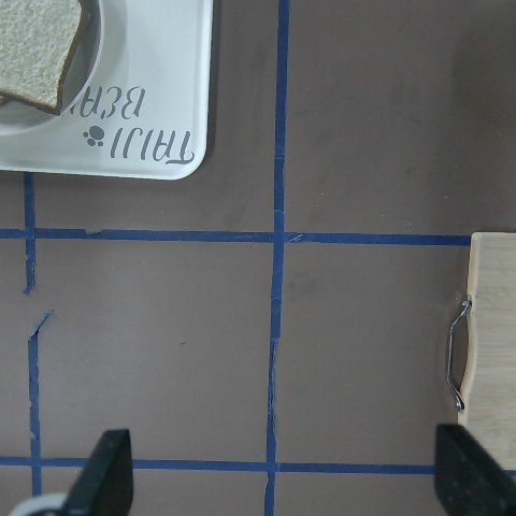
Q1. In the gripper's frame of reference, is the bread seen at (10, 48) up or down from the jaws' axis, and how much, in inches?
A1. Up by 8.0 inches.

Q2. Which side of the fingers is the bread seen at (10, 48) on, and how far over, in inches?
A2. Left by 8.2 inches.

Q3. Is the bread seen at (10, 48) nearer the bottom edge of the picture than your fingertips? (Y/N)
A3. N.

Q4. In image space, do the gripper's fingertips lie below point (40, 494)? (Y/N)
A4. N.

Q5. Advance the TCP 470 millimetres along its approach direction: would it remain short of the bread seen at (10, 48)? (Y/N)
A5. N.

